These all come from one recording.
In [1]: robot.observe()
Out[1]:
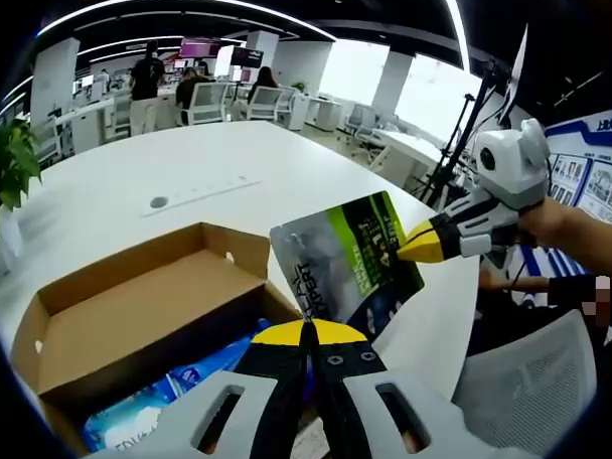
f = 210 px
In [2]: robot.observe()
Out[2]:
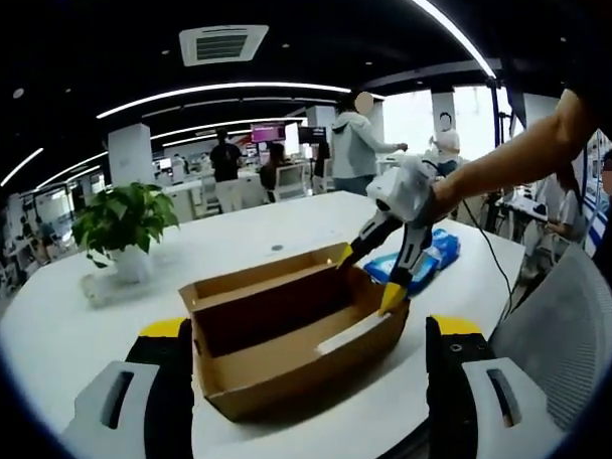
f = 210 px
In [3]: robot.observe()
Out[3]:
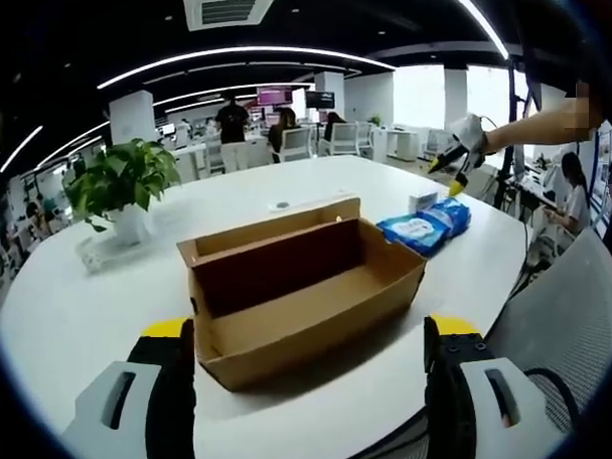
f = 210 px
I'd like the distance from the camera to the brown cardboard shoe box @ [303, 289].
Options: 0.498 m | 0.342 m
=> 0.342 m
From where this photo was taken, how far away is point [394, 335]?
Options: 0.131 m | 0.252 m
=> 0.252 m
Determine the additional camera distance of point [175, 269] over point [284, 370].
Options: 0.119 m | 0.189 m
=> 0.189 m
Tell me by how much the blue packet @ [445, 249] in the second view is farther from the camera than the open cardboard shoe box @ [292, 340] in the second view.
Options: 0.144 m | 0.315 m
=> 0.144 m
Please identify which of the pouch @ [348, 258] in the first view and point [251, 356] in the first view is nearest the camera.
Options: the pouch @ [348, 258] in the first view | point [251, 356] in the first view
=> point [251, 356] in the first view
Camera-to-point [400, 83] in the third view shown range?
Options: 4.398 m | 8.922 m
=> 4.398 m
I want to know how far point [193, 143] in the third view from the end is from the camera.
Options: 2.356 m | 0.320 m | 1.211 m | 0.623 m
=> 0.623 m
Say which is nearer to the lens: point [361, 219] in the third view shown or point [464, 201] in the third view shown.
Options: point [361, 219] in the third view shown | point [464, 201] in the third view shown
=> point [361, 219] in the third view shown
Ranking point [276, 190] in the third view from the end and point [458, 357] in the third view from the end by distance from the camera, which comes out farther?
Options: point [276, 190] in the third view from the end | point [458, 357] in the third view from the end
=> point [276, 190] in the third view from the end
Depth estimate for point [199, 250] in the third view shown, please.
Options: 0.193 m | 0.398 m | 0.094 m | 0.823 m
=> 0.398 m
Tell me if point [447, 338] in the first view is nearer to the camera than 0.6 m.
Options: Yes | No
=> Yes
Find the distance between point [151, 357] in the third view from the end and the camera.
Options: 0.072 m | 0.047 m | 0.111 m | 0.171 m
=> 0.111 m
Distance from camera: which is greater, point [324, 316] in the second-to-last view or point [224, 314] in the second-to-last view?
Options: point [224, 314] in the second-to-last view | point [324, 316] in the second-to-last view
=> point [324, 316] in the second-to-last view
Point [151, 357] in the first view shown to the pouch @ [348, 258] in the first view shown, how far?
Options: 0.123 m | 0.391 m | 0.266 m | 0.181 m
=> 0.181 m
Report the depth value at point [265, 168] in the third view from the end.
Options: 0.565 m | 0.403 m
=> 0.565 m
